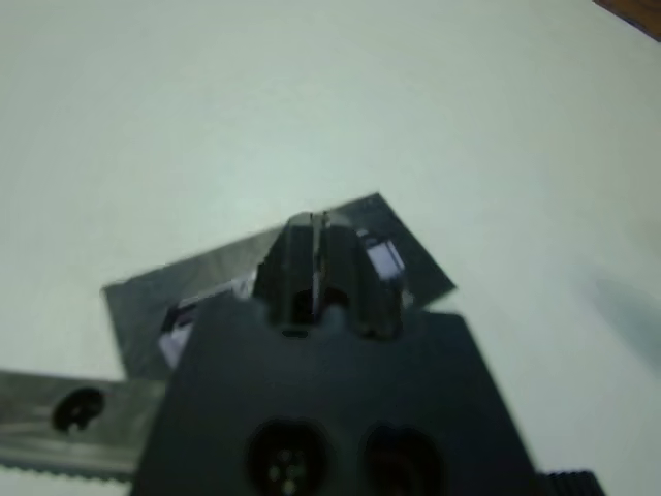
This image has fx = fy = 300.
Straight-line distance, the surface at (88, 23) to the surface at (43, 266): 18.1 centimeters.
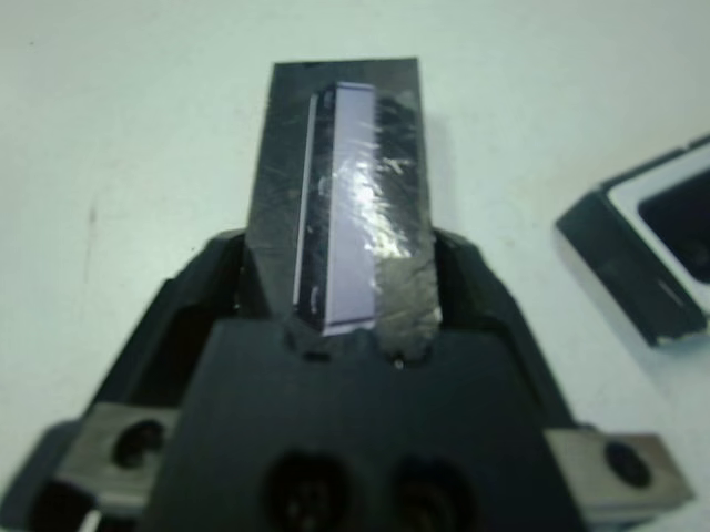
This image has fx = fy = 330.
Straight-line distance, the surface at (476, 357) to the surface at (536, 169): 10.6 centimeters.
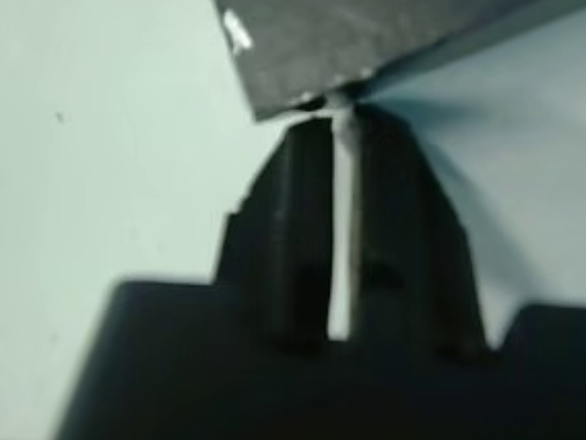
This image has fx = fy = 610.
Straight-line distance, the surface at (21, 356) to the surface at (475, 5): 17.4 centimeters.
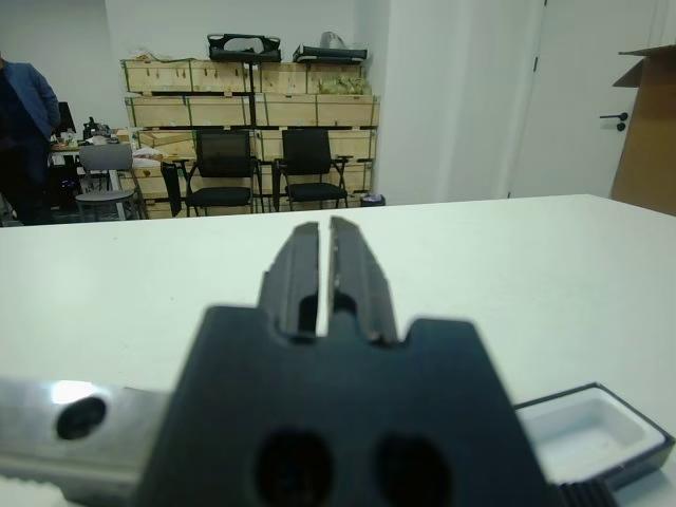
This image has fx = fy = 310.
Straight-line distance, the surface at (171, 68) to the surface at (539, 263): 298.3 centimeters.
